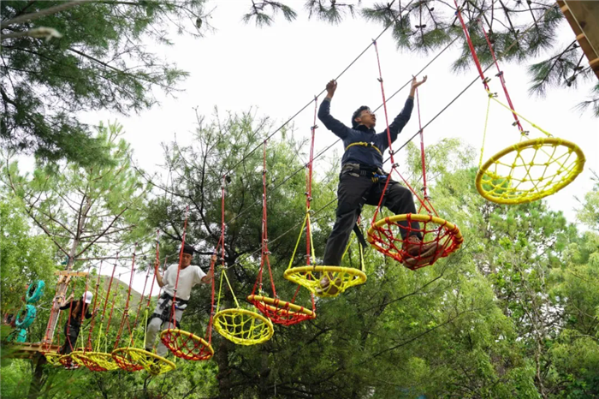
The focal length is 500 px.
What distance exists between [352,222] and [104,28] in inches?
123

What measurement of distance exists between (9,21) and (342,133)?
2833mm

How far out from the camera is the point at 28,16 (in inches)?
54.4

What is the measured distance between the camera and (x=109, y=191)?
13.9 meters

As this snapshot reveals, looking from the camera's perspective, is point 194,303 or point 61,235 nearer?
point 194,303

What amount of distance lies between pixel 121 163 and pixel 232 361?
762 centimetres

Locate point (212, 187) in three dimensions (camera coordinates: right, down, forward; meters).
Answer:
(-1.57, -0.22, 9.10)

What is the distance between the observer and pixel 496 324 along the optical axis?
947 cm

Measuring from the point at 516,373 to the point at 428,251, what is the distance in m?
6.65

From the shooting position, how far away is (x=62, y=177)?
13789 millimetres

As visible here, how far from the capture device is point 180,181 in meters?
9.20

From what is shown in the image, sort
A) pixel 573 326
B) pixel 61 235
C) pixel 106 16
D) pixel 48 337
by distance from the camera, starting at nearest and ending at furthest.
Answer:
pixel 106 16 < pixel 48 337 < pixel 573 326 < pixel 61 235

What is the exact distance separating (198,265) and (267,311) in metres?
5.66

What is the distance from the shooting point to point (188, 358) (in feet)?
15.0

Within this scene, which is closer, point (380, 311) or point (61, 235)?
point (380, 311)

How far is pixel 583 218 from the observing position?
12547mm

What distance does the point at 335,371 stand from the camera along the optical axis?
299 inches

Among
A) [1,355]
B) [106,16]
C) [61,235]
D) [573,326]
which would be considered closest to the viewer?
[1,355]

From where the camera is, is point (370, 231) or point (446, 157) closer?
point (370, 231)

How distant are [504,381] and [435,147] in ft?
18.4

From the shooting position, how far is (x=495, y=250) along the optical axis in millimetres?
12133

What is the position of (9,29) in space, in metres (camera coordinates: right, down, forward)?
(-2.75, -1.61, 4.79)

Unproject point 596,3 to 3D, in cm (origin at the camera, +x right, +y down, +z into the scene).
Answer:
(138, -91, 235)
